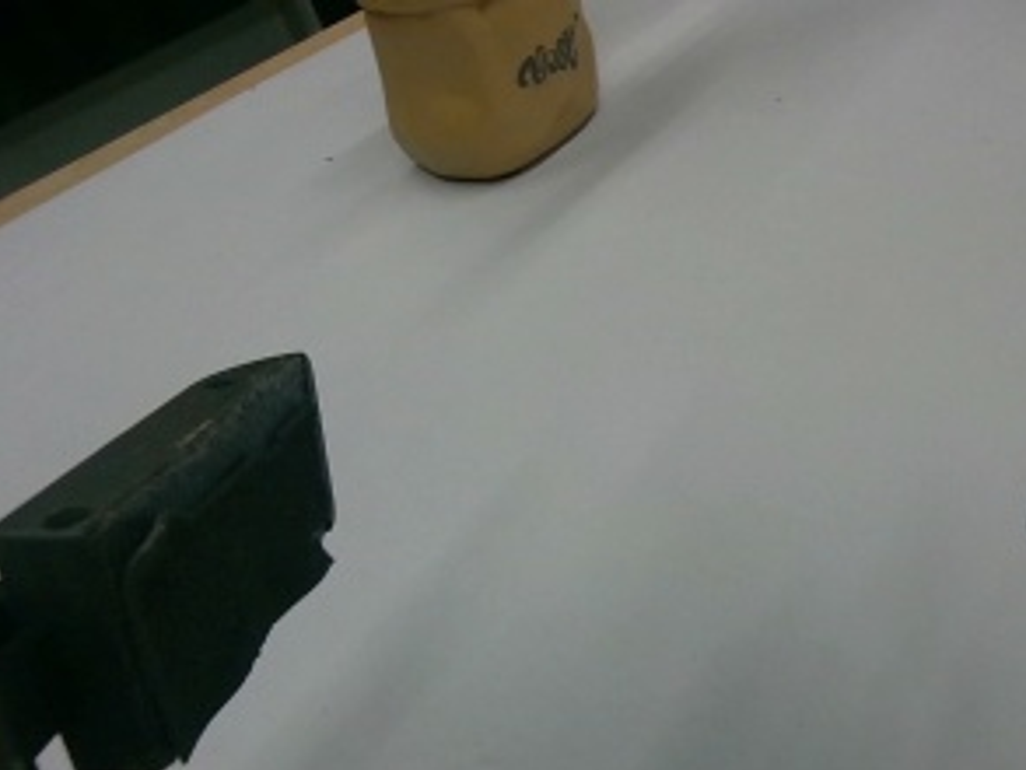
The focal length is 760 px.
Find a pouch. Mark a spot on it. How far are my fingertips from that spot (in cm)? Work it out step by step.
Where the fingertips would meet: pixel (694, 434), depth: about 11.2 cm
Pouch: pixel (481, 82), depth: about 25.7 cm
Ahead = object depth - fingertip depth = 25.7 - 11.2 = 14.5 cm
Right of the fingertips: about -5.9 cm
Down from the fingertips: about -11.7 cm
Straight-line distance = sqrt(ahead^2 + right^2 + down^2) = sqrt(14.5^2 + (-5.9)^2 + (-11.7)^2) = 19.5 cm
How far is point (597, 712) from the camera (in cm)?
13.8
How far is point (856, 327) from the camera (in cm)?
19.7
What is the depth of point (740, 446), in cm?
17.6
